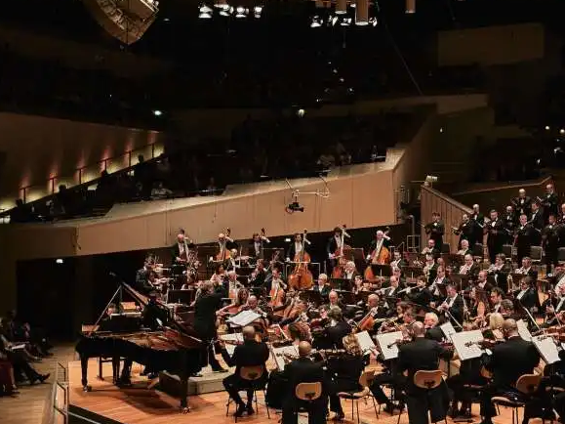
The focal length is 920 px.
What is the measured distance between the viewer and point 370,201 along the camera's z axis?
2263cm

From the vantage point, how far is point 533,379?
9.26 metres

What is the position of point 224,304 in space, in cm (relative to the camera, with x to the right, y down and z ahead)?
(-105, 168, 1679)

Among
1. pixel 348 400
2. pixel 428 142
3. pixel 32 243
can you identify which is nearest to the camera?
pixel 348 400

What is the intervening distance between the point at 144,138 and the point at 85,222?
211 inches

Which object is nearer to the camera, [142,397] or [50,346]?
[142,397]

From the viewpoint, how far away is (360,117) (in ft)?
82.5

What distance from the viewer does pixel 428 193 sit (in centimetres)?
2197

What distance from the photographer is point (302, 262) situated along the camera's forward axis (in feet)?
61.0

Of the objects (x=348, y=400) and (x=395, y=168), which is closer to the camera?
(x=348, y=400)

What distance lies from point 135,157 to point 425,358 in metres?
16.6

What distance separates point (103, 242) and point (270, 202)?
419cm

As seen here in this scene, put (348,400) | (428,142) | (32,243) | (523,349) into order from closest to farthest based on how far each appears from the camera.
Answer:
(523,349)
(348,400)
(32,243)
(428,142)

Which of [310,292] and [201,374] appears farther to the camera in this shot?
[310,292]

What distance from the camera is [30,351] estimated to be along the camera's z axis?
19.3 meters

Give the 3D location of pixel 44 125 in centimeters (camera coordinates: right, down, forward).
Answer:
(-558, -202, 2176)

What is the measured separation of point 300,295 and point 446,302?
300 cm

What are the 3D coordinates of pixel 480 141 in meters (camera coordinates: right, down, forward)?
(5.32, -1.90, 24.73)

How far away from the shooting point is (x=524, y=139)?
23851mm

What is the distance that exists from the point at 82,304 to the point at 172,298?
6.47 metres

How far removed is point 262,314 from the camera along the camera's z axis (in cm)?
1357

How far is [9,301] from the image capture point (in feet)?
66.6

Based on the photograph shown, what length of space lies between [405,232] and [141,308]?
1060 cm
